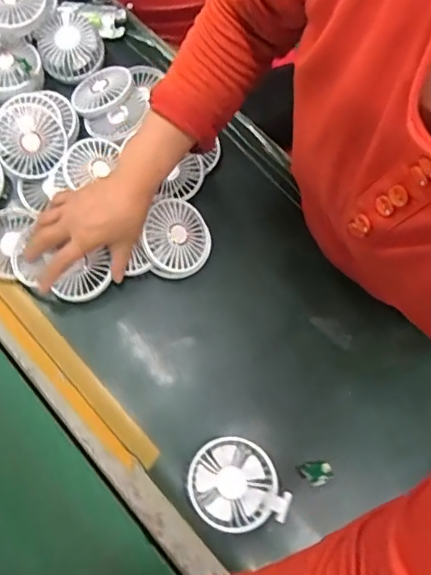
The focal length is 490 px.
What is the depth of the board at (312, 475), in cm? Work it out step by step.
Edges: (297, 472), (333, 472)
Physical span ~ 3.9 cm
Span in the image = 333 - 297 = 36 px
Depth = focal length * physical span / span in the image = 490 * 3.9 / 36 = 53.1 cm
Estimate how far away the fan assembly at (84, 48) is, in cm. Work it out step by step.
Edges: (45, 70), (124, 12)
Physical span ~ 13.6 cm
Span in the image = sqrt((124 - 45)**2 + (70 - 12)**2) = 98 px
Depth = focal length * physical span / span in the image = 490 * 13.6 / 98 = 68.0 cm
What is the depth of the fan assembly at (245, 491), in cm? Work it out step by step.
Edges: (187, 493), (292, 494)
Physical span ~ 11.3 cm
Span in the image = sqrt((292 - 187)**2 + (494 - 493)**2) = 105 px
Depth = focal length * physical span / span in the image = 490 * 11.3 / 105 = 52.7 cm
